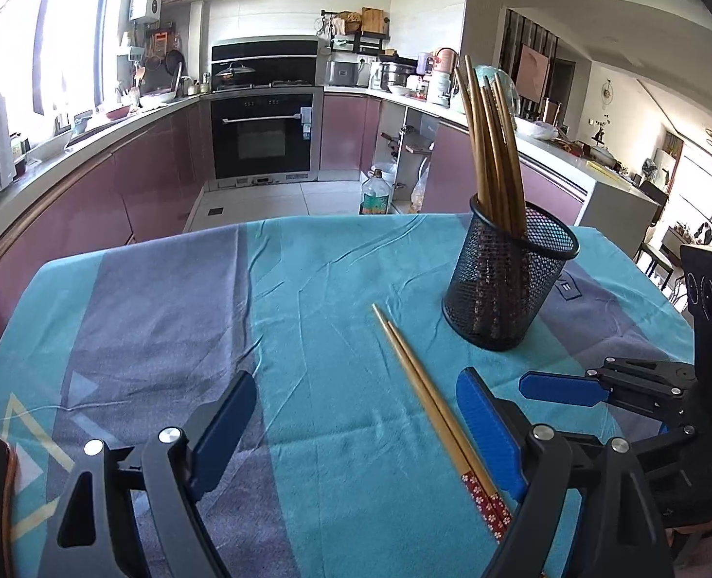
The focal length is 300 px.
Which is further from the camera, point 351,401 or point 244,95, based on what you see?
point 244,95

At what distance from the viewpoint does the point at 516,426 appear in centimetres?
7.4

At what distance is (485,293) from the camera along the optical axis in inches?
7.73

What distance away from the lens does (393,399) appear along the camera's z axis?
7.02 inches

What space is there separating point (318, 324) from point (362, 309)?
0.038 meters

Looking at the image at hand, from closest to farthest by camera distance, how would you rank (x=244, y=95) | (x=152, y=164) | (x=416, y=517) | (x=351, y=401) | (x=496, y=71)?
(x=416, y=517), (x=351, y=401), (x=152, y=164), (x=496, y=71), (x=244, y=95)

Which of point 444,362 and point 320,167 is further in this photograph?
point 320,167

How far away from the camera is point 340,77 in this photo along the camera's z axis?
6.006 ft

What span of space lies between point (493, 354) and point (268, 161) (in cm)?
226.0

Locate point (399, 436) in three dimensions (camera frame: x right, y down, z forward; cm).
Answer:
(2.5, 8.6, 15.8)

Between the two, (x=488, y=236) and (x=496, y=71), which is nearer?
(x=488, y=236)

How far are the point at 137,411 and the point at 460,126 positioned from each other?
1282 millimetres

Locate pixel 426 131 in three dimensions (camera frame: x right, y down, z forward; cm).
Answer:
(37.0, -82.5, 138.4)

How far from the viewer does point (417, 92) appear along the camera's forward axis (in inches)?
59.81

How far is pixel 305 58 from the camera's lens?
189.7cm

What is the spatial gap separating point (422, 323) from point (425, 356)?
3.3 cm

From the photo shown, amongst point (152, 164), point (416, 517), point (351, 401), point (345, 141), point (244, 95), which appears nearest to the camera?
point (416, 517)

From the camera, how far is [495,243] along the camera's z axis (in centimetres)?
17.4

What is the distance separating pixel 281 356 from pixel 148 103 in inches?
76.79

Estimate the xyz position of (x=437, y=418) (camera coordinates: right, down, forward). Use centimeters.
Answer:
(5.0, 7.9, 16.5)

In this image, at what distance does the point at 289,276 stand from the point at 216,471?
0.197m

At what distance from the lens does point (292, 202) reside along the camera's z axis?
197.3 cm

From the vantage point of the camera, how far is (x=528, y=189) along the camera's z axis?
2.482 ft
